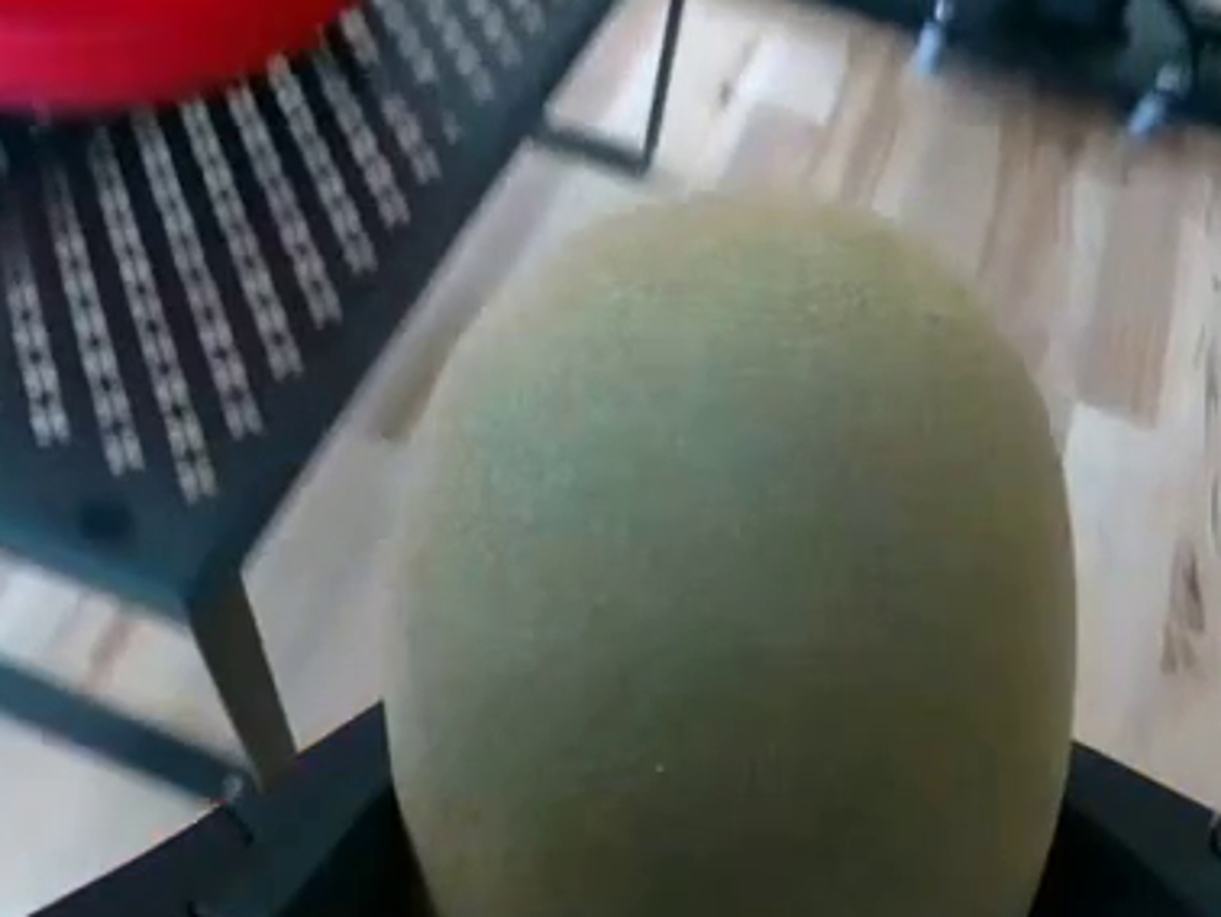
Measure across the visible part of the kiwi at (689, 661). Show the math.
Actual size: about 4.5 cm
Opposite edges: (389, 661), (1074, 661)
Apparent size = 1074 - 389 = 685 px
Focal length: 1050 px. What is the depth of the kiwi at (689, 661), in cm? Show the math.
Distance from the camera = focal length * actual size / apparent size = 1050 * 4.5 / 685 = 6.9 cm
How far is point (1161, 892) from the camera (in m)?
0.066
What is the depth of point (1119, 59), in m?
0.496
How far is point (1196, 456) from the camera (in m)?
0.403
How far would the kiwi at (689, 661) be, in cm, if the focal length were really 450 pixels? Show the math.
Distance from the camera = focal length * actual size / apparent size = 450 * 4.5 / 685 = 3.0 cm
